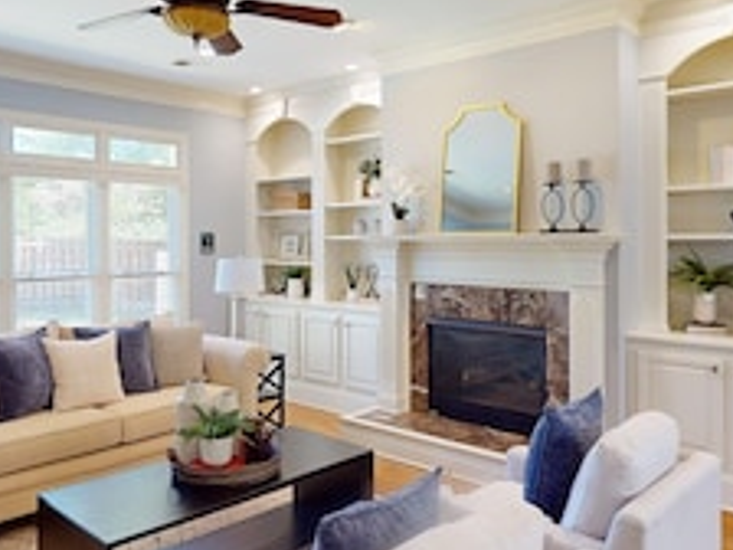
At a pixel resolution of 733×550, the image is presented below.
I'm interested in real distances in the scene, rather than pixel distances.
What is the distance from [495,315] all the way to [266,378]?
1571 millimetres

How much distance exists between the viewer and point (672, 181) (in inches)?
185

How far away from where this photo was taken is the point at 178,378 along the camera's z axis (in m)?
4.62

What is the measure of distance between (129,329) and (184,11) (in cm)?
236

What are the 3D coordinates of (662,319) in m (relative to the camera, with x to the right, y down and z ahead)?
(1.69, 0.24, 4.52)

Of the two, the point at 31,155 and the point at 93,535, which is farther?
the point at 31,155

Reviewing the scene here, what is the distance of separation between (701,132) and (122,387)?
3.79 meters

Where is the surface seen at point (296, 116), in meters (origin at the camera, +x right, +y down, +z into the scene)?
(-0.66, -1.41, 6.36)

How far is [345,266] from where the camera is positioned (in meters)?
6.35

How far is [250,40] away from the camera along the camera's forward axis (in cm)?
490

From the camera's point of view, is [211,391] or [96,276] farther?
[96,276]

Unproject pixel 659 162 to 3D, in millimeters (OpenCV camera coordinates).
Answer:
(1657, -671, 4409)

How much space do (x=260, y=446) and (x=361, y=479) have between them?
577 mm

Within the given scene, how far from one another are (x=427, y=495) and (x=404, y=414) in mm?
3434

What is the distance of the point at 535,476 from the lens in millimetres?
2560

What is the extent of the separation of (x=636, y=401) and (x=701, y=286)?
778mm

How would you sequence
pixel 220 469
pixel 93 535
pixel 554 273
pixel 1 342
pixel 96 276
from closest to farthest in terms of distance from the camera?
1. pixel 93 535
2. pixel 220 469
3. pixel 1 342
4. pixel 554 273
5. pixel 96 276

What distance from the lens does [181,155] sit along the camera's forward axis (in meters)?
6.34

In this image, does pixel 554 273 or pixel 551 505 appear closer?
pixel 551 505

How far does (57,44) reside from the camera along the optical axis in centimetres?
484

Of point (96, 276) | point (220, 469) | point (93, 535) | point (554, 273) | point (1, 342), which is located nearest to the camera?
point (93, 535)

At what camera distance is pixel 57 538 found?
8.88ft

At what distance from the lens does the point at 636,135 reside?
14.5 ft
